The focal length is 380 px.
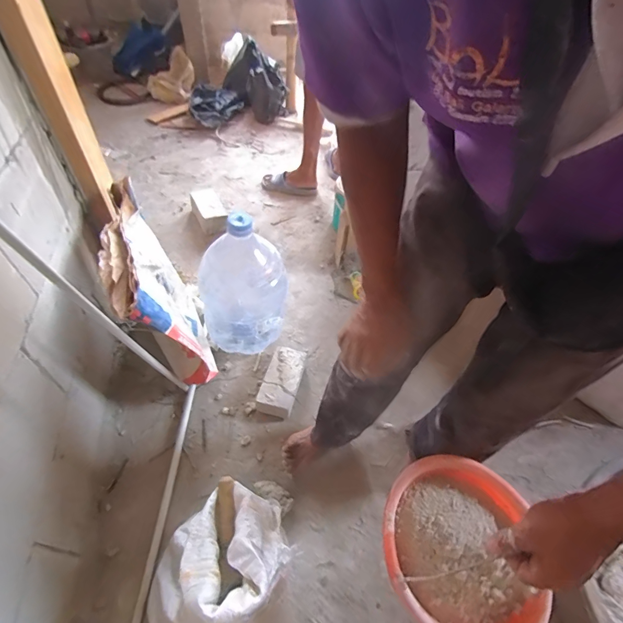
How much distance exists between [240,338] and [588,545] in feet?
2.821

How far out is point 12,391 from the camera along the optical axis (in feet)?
2.129

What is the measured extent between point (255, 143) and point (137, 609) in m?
1.766

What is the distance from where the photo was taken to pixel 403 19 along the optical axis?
0.225 meters

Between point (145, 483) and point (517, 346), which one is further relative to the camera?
point (145, 483)

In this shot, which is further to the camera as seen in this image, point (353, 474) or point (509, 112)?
point (353, 474)

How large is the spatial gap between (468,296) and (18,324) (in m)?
0.765

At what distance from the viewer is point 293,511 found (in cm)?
88.1

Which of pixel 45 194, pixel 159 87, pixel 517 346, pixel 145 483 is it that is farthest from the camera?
pixel 159 87

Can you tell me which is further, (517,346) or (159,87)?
(159,87)

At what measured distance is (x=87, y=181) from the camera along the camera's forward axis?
97.6cm

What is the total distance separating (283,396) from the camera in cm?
104.7

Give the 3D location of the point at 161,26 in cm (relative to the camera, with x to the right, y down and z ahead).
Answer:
(-80.1, -151.7, 201.7)

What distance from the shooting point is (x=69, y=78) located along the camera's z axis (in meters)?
0.836

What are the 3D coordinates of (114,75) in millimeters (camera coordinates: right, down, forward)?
(-1091, -1305, 2092)

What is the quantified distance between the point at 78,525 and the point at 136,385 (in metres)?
0.352

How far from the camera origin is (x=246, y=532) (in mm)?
663

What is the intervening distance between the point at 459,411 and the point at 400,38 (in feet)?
1.694

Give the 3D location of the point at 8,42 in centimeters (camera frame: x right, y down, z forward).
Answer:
(-55.5, -49.2, 69.3)

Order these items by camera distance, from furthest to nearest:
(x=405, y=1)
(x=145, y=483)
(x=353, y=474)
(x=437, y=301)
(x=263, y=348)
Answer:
1. (x=263, y=348)
2. (x=353, y=474)
3. (x=145, y=483)
4. (x=437, y=301)
5. (x=405, y=1)

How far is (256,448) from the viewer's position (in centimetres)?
96.7

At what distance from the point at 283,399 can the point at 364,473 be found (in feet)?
0.950

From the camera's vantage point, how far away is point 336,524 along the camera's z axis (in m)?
0.890
